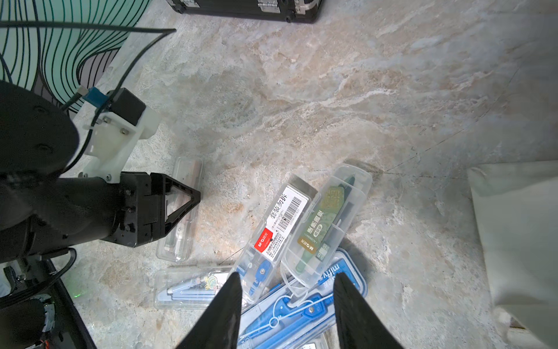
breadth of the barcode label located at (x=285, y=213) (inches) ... 1.2
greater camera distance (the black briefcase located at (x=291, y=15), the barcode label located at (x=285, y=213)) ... black briefcase
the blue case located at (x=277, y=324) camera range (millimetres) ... 204
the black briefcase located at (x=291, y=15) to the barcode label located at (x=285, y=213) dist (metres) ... 0.267
